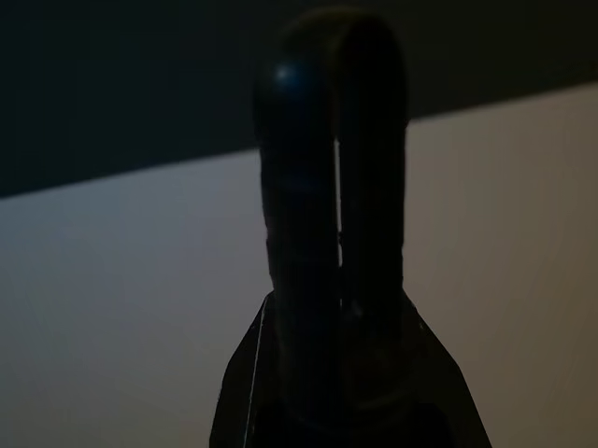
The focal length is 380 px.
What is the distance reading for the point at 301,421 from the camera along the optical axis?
63 mm

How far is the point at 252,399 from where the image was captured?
0.064m

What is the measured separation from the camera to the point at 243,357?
0.073 meters

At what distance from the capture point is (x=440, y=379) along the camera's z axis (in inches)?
2.81
